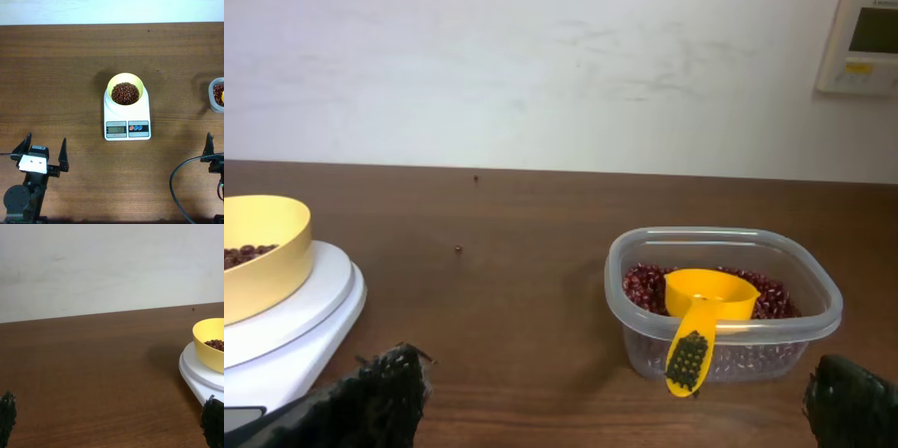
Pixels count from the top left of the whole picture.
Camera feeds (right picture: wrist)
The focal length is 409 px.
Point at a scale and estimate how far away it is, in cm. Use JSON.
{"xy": [292, 316], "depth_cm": 28.0}
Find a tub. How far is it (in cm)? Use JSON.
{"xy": [756, 362], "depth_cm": 27.8}
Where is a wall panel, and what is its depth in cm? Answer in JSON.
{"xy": [886, 42], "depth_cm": 54.6}
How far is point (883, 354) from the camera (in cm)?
33.4
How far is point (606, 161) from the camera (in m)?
0.62
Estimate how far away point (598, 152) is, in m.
0.61
